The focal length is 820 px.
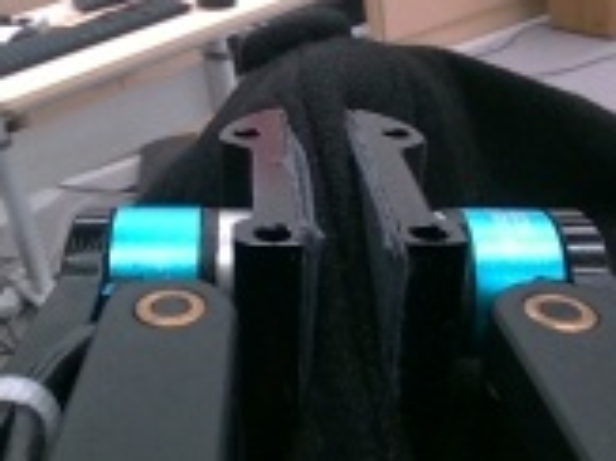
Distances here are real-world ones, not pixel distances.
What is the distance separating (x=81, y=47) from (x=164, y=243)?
4.659 feet

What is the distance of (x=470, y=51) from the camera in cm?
310.3

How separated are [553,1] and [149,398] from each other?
3373 millimetres

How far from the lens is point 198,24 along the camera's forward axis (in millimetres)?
1469

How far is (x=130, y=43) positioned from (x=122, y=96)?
0.486m

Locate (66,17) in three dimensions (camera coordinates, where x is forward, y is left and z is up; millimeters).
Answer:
(1632, 503, 442)

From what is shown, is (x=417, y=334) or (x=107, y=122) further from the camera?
(x=107, y=122)

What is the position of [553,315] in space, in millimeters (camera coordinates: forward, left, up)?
(74, -21, -7)

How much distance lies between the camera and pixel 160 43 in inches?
54.54

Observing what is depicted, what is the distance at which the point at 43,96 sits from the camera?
126.1 cm

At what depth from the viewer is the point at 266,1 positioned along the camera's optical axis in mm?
1548

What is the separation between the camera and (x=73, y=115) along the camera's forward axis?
183.2 centimetres

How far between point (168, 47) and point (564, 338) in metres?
1.390

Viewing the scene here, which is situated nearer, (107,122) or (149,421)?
(149,421)

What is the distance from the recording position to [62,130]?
6.000 feet

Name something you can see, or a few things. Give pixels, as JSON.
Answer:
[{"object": "cap", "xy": [568, 202]}]

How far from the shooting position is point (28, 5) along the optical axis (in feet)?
7.005

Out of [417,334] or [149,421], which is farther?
[417,334]
